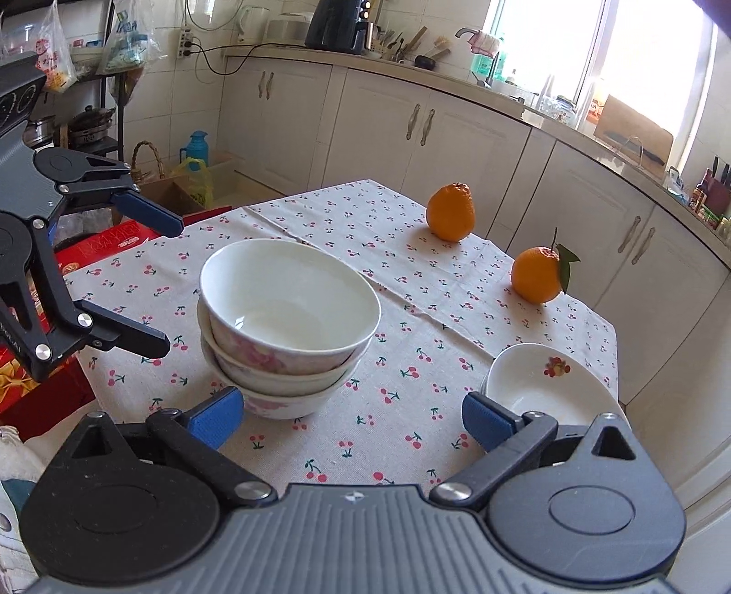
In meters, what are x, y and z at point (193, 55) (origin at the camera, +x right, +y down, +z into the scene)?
(-0.830, -1.337, 1.232)

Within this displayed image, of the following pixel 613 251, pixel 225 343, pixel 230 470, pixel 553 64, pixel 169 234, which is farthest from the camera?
pixel 553 64

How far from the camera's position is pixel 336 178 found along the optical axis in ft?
4.58

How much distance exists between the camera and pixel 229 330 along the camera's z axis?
0.530 feet

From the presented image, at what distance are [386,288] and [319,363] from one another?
0.725 ft

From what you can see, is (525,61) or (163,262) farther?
(525,61)

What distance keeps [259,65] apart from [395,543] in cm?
187.7

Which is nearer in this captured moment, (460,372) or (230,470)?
(230,470)

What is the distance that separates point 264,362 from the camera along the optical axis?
0.17 m

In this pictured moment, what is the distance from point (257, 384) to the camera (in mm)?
182

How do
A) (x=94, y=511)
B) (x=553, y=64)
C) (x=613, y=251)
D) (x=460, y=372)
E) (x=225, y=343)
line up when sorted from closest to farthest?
1. (x=94, y=511)
2. (x=225, y=343)
3. (x=460, y=372)
4. (x=613, y=251)
5. (x=553, y=64)

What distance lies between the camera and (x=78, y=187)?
147mm

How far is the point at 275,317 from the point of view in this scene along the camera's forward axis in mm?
239

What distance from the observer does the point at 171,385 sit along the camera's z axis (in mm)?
228

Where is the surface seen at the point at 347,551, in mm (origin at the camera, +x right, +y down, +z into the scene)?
(-1, 34, 40)

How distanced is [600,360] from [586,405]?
0.17 m

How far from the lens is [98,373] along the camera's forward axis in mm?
212

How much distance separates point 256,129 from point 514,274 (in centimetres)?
158.7

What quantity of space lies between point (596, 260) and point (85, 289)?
4.123 feet

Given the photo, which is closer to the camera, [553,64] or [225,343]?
[225,343]

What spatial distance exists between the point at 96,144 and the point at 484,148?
1547mm

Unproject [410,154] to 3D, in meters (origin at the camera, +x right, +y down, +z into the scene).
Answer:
(0.211, -0.590, 1.154)

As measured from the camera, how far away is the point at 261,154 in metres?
1.60
